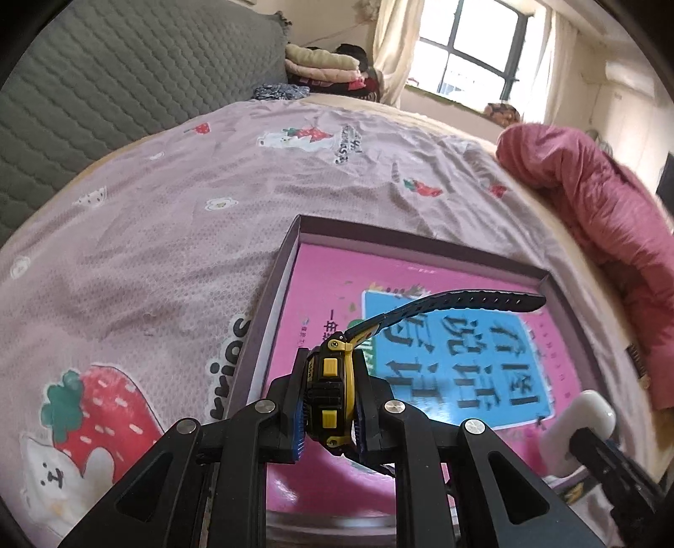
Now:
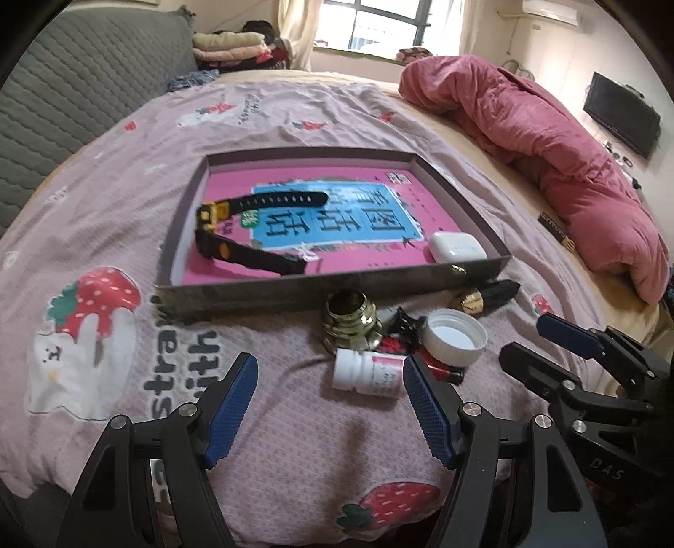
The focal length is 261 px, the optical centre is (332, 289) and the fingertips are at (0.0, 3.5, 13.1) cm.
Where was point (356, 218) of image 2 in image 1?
[495, 383]
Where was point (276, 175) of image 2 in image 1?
[394, 273]
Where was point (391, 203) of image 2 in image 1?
[527, 353]
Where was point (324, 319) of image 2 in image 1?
out of view
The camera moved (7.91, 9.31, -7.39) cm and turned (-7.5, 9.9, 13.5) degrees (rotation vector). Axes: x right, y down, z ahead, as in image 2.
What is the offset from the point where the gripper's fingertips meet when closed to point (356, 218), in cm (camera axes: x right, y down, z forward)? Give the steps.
Match in image 1: (495, 383)
Lens distortion: too large to triangulate
Depth by eye ~ 25.8 cm
Right of the camera ~ 2.4 cm
Down from the camera ~ -7.2 cm
From the fingertips = (right, down, depth) - fingertips = (2.4, -7.2, 25.8) - (0.0, 3.5, 13.1) = (2.4, -10.7, 12.7) cm
If I closed now, would that point be between the fingertips? no
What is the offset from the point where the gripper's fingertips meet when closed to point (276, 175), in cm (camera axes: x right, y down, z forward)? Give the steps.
Match in image 1: (394, 273)
Lens distortion: too large to triangulate
Depth by eye ~ 30.2 cm
Right of the camera ~ -7.1 cm
Down from the camera ~ -14.4 cm
From the fingertips = (right, down, depth) - fingertips = (-7.1, -14.4, 30.2) - (0.0, 3.5, 13.1) = (-7.1, -17.9, 17.1) cm
If I closed now, would that point be between the fingertips? no
